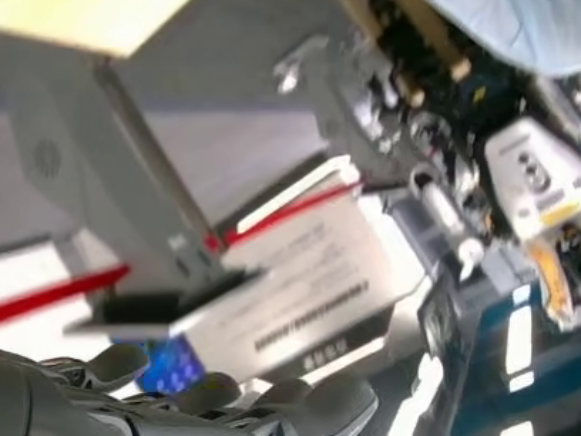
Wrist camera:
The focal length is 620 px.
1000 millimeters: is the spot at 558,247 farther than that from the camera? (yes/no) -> Yes
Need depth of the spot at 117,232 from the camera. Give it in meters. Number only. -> 1.410
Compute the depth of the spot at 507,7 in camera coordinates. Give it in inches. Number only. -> 34.2
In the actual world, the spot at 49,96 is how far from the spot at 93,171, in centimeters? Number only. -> 22.1
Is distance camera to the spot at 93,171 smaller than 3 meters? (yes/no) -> Yes
